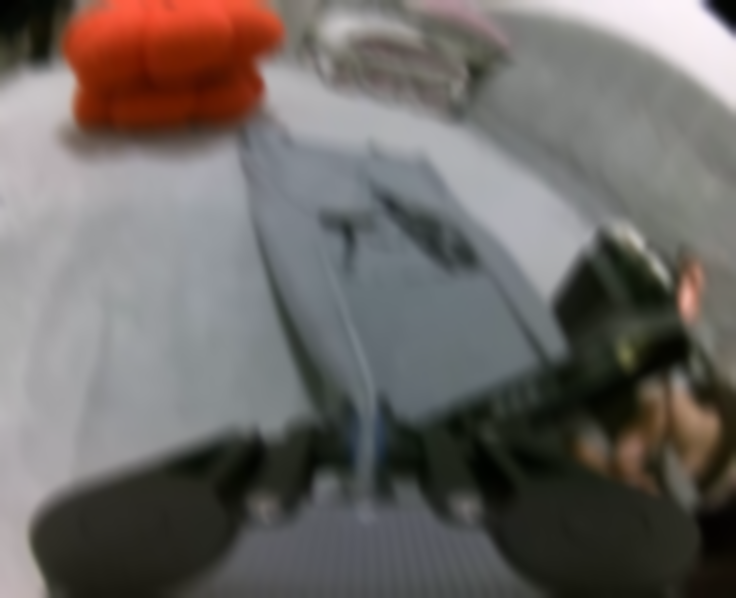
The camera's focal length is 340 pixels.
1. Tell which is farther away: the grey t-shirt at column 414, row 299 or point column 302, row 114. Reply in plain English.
Point column 302, row 114 is farther.
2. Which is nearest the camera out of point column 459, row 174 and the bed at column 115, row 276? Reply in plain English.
The closer one is the bed at column 115, row 276.
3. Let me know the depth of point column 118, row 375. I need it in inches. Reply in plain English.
Somewhere near 6.3 in.
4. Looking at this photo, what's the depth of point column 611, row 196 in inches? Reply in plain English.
27.1 in, roughly.
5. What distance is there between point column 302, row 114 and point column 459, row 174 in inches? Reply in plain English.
My estimate is 13.0 in.
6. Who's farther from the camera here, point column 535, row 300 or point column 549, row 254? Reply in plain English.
I'd go with point column 549, row 254.
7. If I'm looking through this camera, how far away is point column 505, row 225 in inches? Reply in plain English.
That's 19.6 in.
